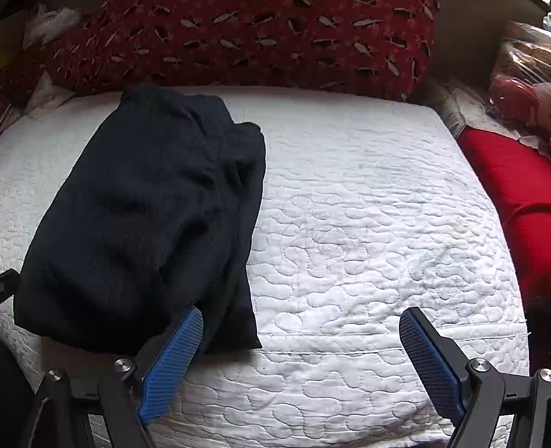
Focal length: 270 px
Give me the direct distance from pixel (104, 36) to pixel (445, 378). (in centimetres) A rough figure will do. -> I'd say 87 cm.
How much distance separates the camera from pixel (280, 430)? (in centimetres) A rough figure will do. -> It's roughly 17 cm from the lens.
Estimate how far from the lens pixel (138, 78) is. (in centimetres) A rough figure will do. -> It's 59 cm away.
From the viewpoint of this shot, is pixel (422, 338) under 5 cm away? Answer yes or no. -> No.
Pixel (104, 36) and pixel (434, 374): which of them is farther from the lens? -> Pixel (104, 36) lies farther out.
Does pixel (412, 299) lie beyond 50 cm of the camera? Answer yes or no. -> No.
what is distance between pixel (412, 299) and pixel (434, 374)
(in centimetres) A rough figure will do. -> About 19 cm.
Guess how far pixel (445, 378) is from the lens. (in centimetres) A rough figure will do. -> The camera is 6 cm from pixel (445, 378).
